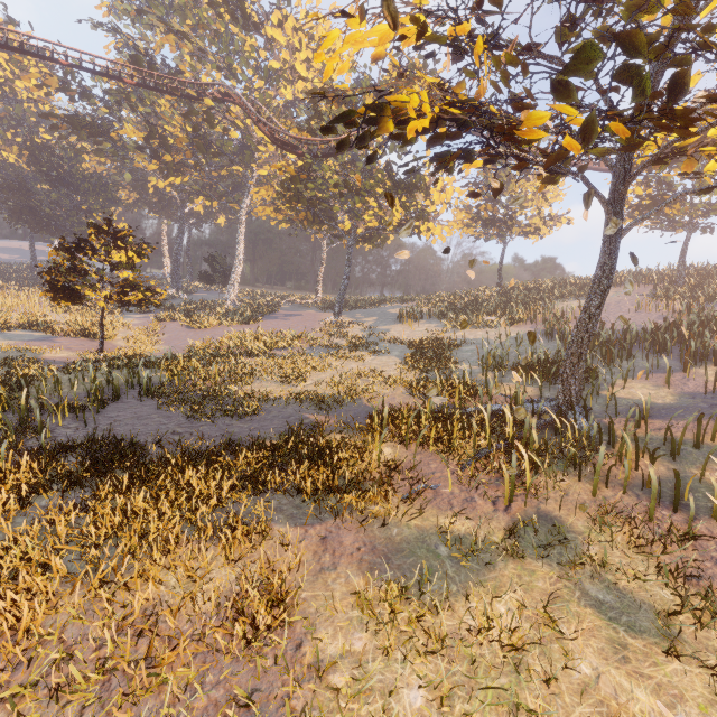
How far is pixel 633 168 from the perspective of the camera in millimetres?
24875

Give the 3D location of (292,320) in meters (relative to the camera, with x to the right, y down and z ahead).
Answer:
(-6.20, -3.55, 33.94)

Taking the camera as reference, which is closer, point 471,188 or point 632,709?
point 632,709

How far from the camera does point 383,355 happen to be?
19328mm

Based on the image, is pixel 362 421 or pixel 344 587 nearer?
pixel 344 587

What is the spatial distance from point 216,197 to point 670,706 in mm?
56022

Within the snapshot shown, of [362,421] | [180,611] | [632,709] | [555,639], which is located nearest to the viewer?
[632,709]

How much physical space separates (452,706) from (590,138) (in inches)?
245

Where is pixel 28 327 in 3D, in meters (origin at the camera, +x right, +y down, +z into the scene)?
(-22.59, -2.11, 24.55)

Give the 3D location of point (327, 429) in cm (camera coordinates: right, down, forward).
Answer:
(-89, 205, 1035)

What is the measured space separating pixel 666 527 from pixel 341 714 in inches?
224

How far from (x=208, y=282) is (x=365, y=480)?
4354 cm

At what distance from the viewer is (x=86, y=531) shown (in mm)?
6395

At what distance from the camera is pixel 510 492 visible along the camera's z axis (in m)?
6.82

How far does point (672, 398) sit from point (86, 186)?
203ft

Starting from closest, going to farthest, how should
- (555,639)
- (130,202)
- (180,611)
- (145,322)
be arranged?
(555,639) < (180,611) < (145,322) < (130,202)

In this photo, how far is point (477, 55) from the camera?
4.24 meters

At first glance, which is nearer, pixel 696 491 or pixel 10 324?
pixel 696 491

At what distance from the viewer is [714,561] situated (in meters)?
5.29

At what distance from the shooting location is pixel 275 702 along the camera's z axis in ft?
12.0

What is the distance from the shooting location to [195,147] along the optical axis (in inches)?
1428

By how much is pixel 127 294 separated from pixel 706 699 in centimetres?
2453

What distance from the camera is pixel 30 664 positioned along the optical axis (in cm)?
430
